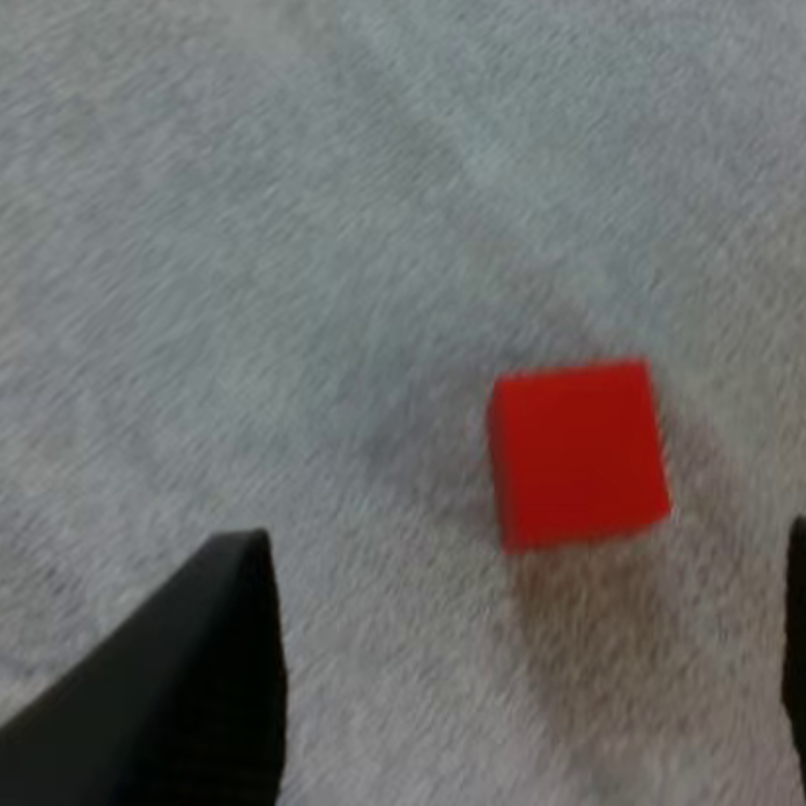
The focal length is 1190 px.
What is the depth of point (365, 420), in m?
0.304
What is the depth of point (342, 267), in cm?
31.3
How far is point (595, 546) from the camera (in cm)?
30.3
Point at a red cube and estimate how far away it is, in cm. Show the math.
Location: (577, 452)
Opposite edges: (565, 367), (589, 542)
Apparent size = √((589 - 565)² + (542 - 367)²) = 177 px
True size ≈ 4.0 cm
Depth = focal length · true size / apparent size = 1190 · 4.0 / 177 = 26.9 cm
